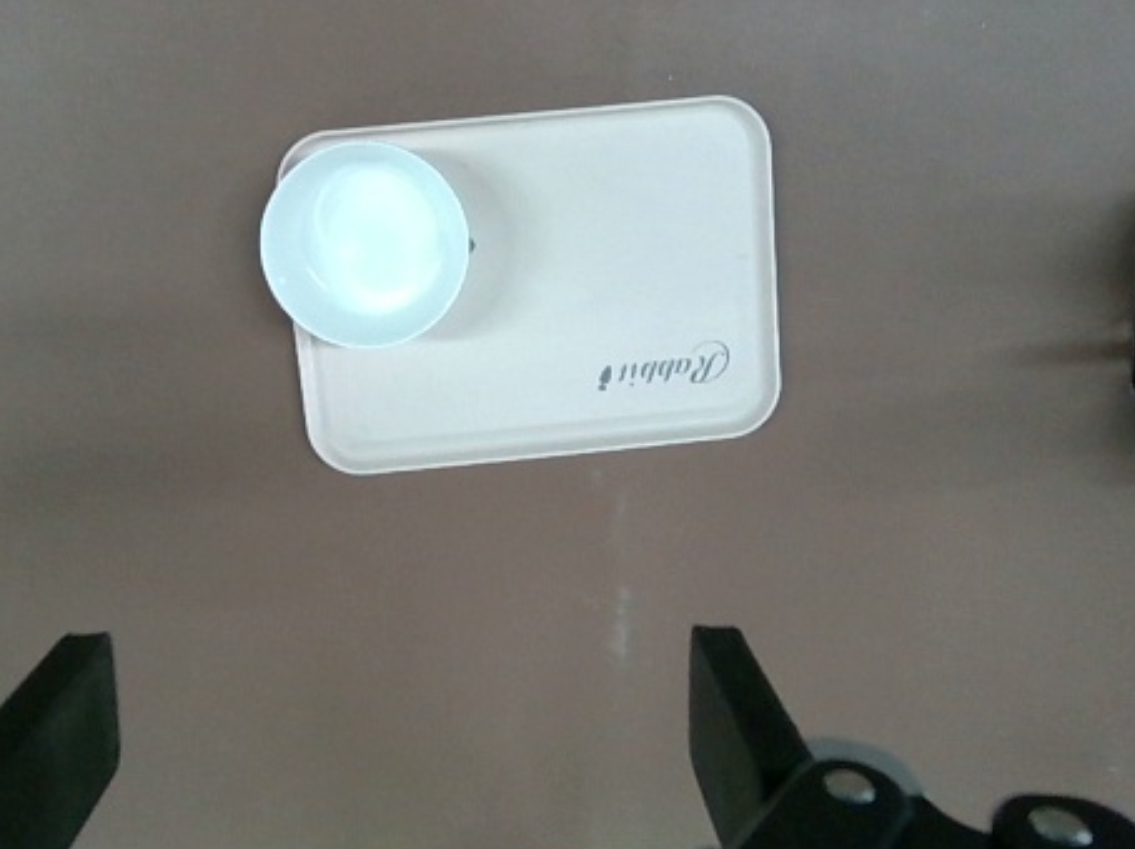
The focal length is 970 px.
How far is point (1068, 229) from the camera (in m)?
0.625
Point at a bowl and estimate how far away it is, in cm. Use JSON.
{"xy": [367, 241], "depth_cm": 59.0}
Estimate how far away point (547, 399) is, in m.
0.628
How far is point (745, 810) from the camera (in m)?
0.119
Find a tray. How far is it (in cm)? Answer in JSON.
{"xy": [615, 274], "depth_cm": 61.6}
